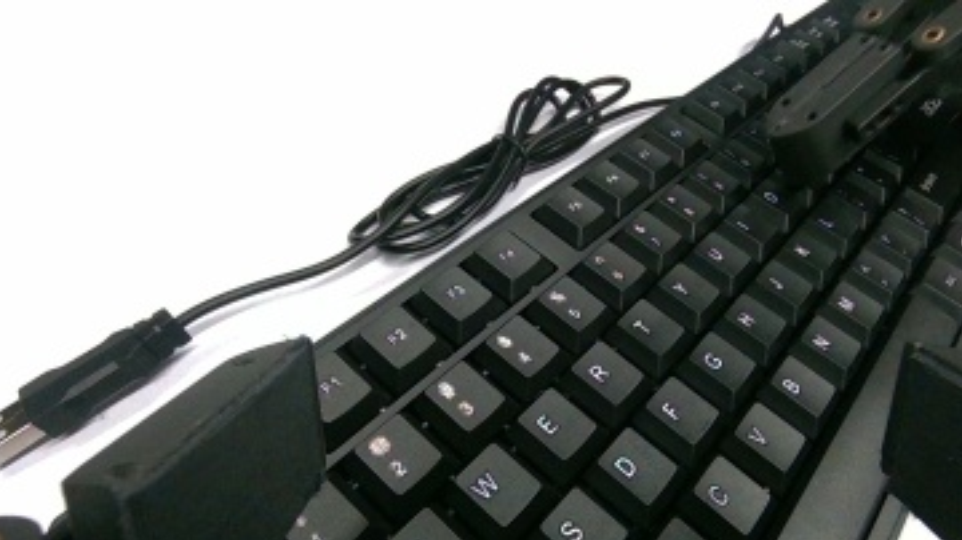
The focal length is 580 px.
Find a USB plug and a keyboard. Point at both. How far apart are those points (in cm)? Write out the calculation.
USB plug: at (76, 388), depth: about 12.9 cm
Keyboard: at (607, 394), depth: about 13.4 cm
Offset across the image: about 12.0 cm
Depth offset = 13.4 - 12.9 = 0.5 cm
Straight-line distance = sqrt(offset across the image^2 + depth offset^2) = sqrt(12.0^2 + 0.5^2) = 12.0 cm
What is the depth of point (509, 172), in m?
0.196
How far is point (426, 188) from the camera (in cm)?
18.5
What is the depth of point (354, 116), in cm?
21.8
